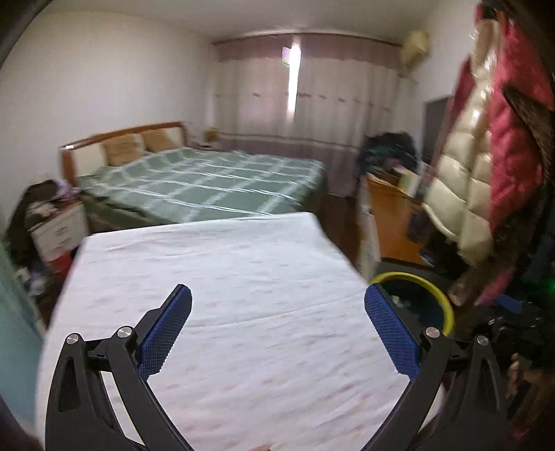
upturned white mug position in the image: Not in frame.
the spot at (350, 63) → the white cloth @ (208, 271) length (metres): 3.27
